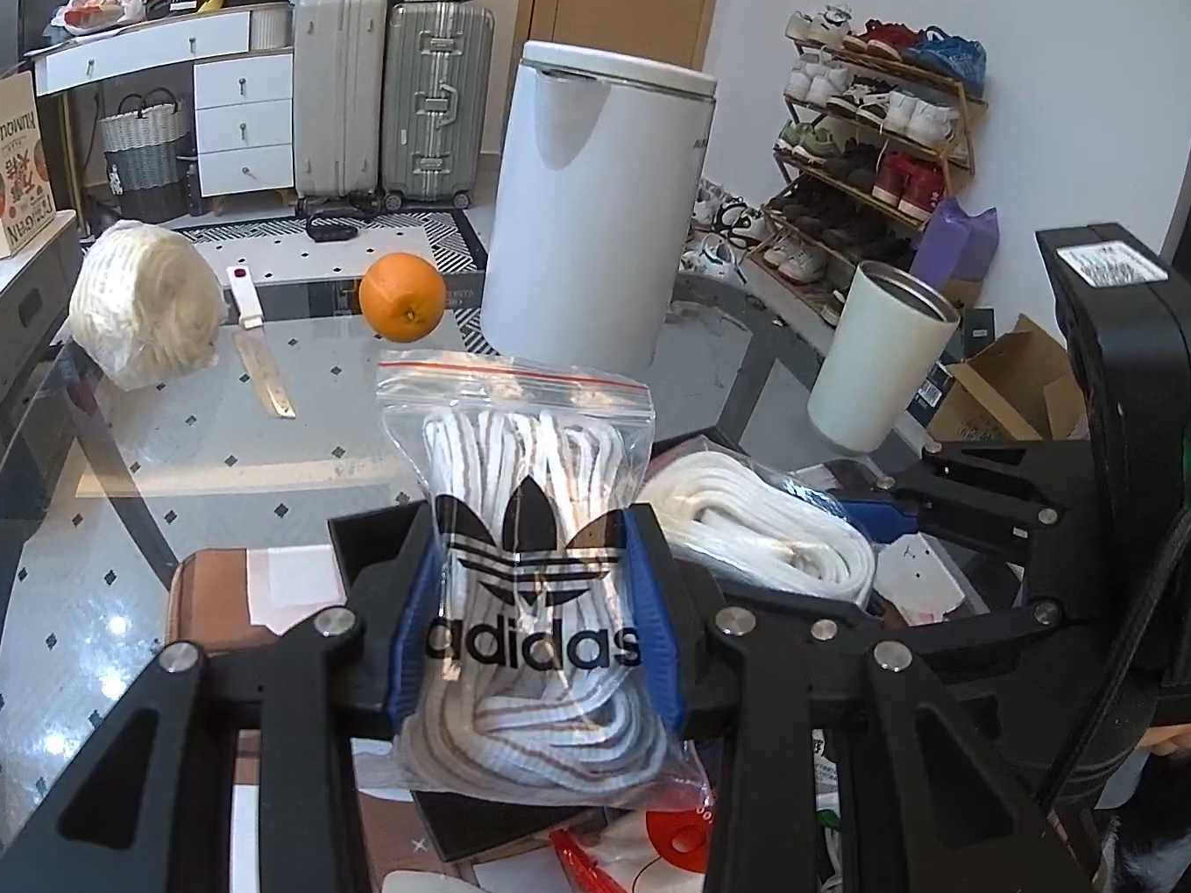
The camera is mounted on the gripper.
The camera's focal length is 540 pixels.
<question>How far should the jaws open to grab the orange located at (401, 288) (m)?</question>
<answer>0.063</answer>
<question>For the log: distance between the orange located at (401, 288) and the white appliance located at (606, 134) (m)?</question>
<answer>0.170</answer>
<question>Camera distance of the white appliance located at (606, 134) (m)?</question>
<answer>0.287</answer>
